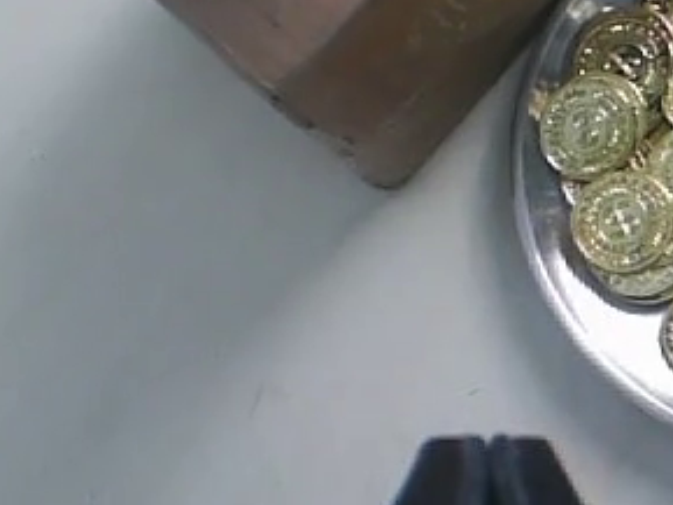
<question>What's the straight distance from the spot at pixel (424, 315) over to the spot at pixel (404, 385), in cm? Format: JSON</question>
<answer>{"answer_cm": 2.5}</answer>
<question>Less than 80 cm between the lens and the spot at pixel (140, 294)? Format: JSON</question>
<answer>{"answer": true}</answer>
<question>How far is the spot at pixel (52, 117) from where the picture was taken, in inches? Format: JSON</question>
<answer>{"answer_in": 19.1}</answer>
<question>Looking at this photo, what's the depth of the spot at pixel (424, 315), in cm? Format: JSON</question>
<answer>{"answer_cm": 40.5}</answer>
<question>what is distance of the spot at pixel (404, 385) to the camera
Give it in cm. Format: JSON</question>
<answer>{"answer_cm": 40.3}</answer>
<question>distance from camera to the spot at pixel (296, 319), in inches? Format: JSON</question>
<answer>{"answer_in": 16.7}</answer>
